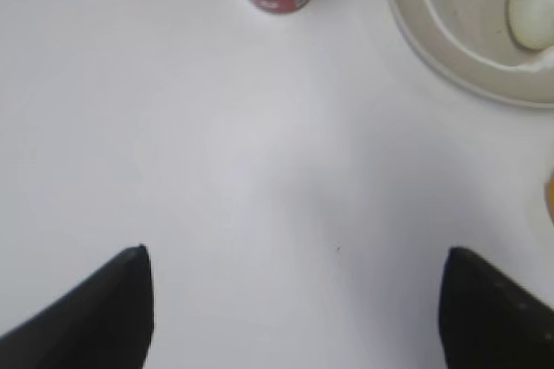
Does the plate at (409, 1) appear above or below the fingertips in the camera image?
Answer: above
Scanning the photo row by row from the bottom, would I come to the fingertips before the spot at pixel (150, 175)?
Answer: yes
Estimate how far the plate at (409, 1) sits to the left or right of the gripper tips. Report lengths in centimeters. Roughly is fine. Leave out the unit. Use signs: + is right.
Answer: 8
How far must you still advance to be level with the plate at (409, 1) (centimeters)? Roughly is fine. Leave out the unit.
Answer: 25
